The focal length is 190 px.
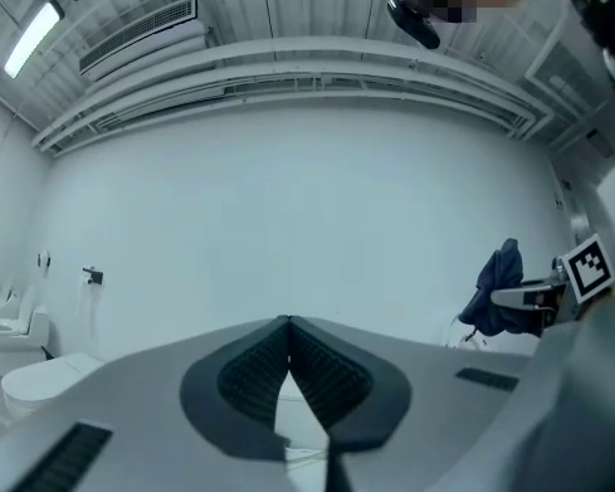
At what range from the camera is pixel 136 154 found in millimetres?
1165

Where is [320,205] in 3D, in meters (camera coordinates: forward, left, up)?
(1.083, -0.075, 0.232)

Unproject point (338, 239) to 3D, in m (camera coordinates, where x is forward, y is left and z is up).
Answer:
(1.046, -0.173, 0.033)

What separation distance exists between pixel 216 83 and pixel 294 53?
63.8 centimetres

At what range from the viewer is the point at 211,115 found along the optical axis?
1.227 m

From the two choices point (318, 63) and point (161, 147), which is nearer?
point (318, 63)

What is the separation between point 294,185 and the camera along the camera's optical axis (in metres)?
1.108

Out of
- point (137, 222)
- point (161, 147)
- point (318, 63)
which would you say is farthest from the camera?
point (161, 147)

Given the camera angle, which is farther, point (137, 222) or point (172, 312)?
point (137, 222)

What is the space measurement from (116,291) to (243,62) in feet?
6.121

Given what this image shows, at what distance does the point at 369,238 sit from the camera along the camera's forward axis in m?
1.048

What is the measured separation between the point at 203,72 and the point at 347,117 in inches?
43.64

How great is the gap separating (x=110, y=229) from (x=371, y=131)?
2.141m

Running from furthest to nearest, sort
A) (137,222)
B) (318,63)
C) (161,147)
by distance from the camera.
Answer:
(161,147) → (137,222) → (318,63)

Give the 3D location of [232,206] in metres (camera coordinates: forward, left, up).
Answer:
(1.080, 0.458, 0.233)

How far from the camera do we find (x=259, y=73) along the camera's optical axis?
93.1 centimetres

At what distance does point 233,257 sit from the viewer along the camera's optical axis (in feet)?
3.351

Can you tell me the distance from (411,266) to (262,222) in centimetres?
88.3

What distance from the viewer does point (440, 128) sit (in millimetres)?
1219

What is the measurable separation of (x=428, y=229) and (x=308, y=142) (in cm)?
94.1

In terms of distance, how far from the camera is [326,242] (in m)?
1.042

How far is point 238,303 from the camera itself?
972mm
